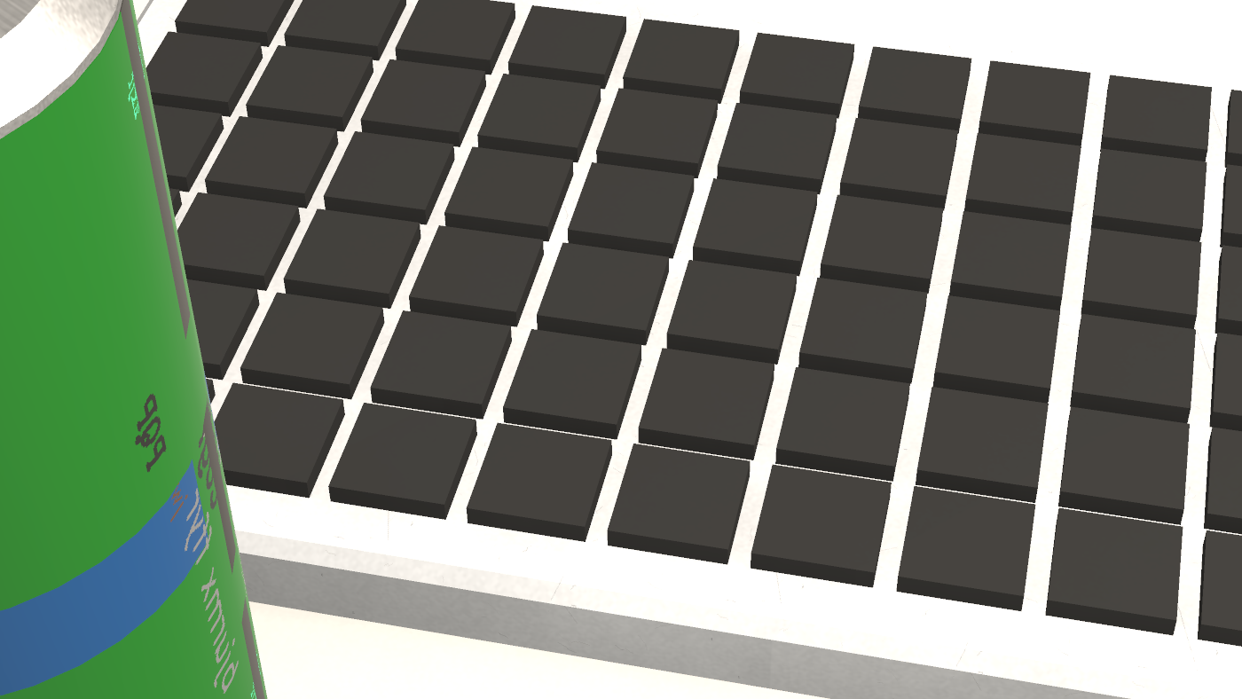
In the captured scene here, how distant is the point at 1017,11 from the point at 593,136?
3.60 inches

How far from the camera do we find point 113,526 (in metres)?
0.22

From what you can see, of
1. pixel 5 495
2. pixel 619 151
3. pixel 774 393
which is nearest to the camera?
pixel 5 495

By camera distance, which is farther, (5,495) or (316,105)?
(316,105)

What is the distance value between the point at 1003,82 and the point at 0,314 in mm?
213

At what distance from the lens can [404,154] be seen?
35.9 centimetres

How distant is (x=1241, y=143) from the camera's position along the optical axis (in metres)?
0.36

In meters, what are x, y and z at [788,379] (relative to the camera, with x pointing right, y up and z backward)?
(0.023, -0.004, -0.327)

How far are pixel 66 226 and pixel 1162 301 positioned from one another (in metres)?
0.19

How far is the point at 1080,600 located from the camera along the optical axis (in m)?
0.29

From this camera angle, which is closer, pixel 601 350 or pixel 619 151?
pixel 601 350

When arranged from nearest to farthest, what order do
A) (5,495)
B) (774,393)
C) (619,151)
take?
(5,495), (774,393), (619,151)

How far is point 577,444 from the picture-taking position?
1.031 feet

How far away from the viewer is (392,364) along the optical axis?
1.070ft

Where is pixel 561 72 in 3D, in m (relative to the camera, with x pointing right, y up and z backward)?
(-0.010, 0.045, -0.375)

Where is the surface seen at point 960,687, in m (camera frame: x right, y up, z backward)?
(0.043, -0.043, -0.294)

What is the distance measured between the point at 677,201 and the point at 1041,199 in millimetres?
55

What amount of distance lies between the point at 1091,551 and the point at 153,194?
0.467 ft

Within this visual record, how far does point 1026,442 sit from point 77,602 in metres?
0.14

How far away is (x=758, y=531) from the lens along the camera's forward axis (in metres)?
0.30

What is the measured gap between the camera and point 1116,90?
1.209 feet

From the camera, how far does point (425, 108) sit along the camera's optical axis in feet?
1.21
